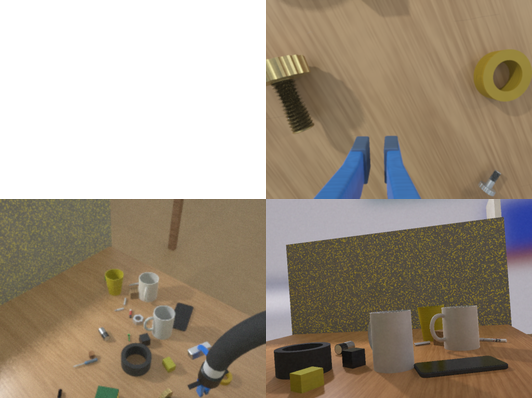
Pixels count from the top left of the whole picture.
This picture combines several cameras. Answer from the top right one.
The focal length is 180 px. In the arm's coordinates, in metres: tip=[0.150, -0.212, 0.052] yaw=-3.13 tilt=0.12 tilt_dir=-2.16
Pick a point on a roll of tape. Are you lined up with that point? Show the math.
Roll of tape: pixel (515, 77)
Spot straight below the gripper: (378, 119)
Error right in the image: about 0.148 m
Error up in the image: about 0.045 m
Image right, in the arm's axes = (cos(yaw), sin(yaw)) = (cos(-3.13), sin(-3.13)) = (-1.000, -0.012)
Image up, in the arm's axes = (-sin(yaw), cos(yaw)) = (0.012, -1.000)
Move = error right * image right + error up * image up = 0.148 * (-1.000, -0.012) + 0.045 * (0.012, -1.000) = (-0.147, -0.047) m
Target = tip + move = (0.150, -0.212) + (-0.147, -0.047) = (0.003, -0.259) m
Distance to move = sqrt((-0.147)^2 + (-0.047)^2) = 0.154 m
Lined up (within 0.02 m)? 0.154 >= 0.02, so no
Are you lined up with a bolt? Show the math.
Bolt: pixel (288, 90)
Spot straight below the gripper: (378, 119)
Error right in the image: about -0.076 m
Error up in the image: about 0.036 m
Image right, in the arm's axes = (cos(yaw), sin(yaw)) = (cos(-3.13), sin(-3.13)) = (-1.000, -0.012)
Image up, in the arm's axes = (-sin(yaw), cos(yaw)) = (0.012, -1.000)
Move = error right * image right + error up * image up = -0.076 * (-1.000, -0.012) + 0.036 * (0.012, -1.000) = (0.076, -0.035) m
Target = tip + move = (0.150, -0.212) + (0.076, -0.035) = (0.226, -0.247) m
Distance to move = sqrt(0.076^2 + (-0.035)^2) = 0.084 m
Lined up (within 0.02 m)? 0.084 >= 0.02, so no
